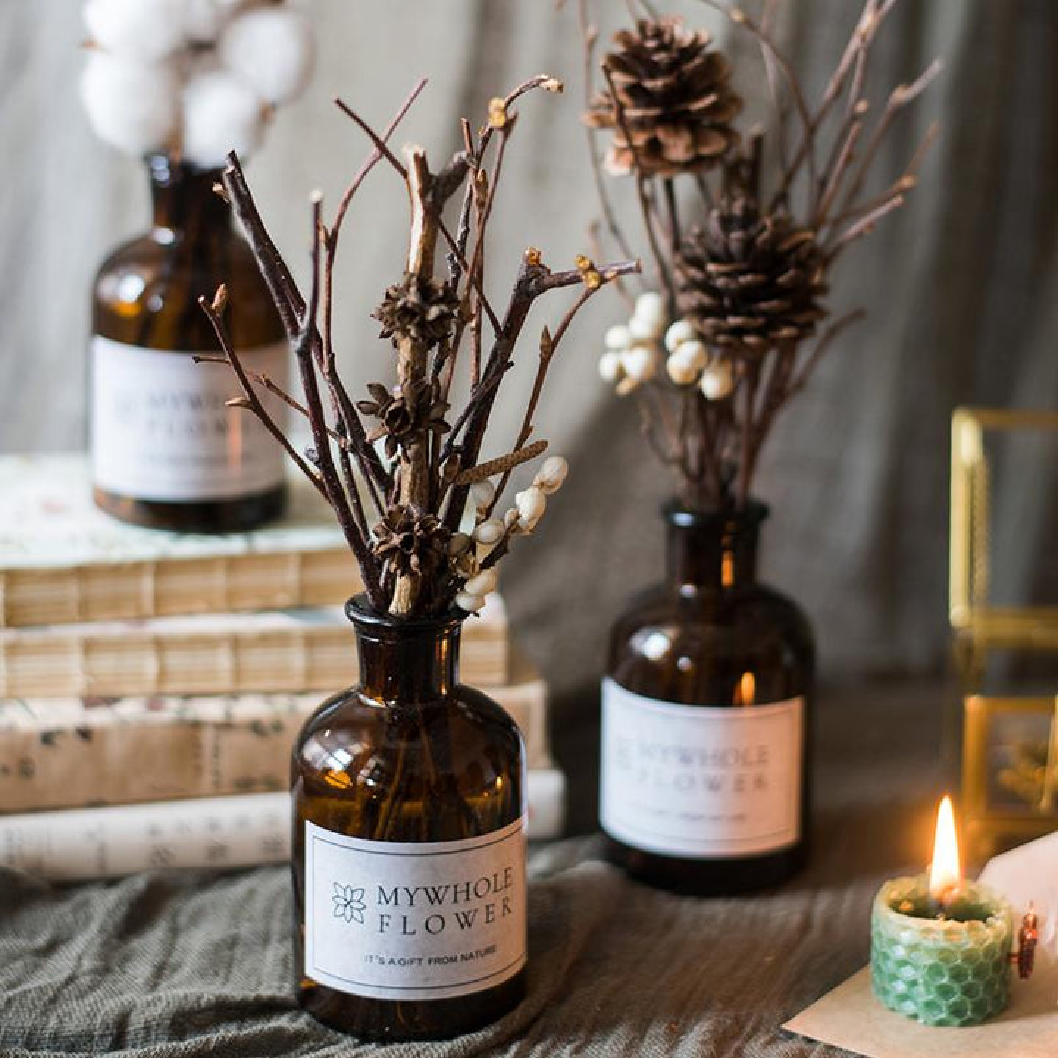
Q1. the depth at the amber glass bottle at column 407, row 844? Report lengths in m.
A1. 0.760

Q2. Any idea how far pixel column 33, row 200 is from pixel column 754, row 735? Report lengths in m.
A2. 0.388

Q3. Compute the depth of the dried branch bouquet at column 419, row 419 in camera coordinates. Report lengths in m.
A3. 0.735

Q4. Guess how far the green honeycomb candle is from the lens. Report lengths in m.
A4. 0.774

Q5. I want to know how far pixel column 754, row 735 is from the camera. Report lengths in m.
A5. 0.874

Q6. Quick check: how far is the green honeycomb candle at column 941, row 952 from the dried branch bouquet at column 419, row 419? Report lengths in m.
A6. 0.219

Q7. Which is nearer to us in this shot, pixel column 77, row 443 or pixel column 108, row 528?
A7. pixel column 108, row 528

Q8. Find the distance between pixel column 33, row 200 and the camera. Report lengths in m.
A8. 1.064

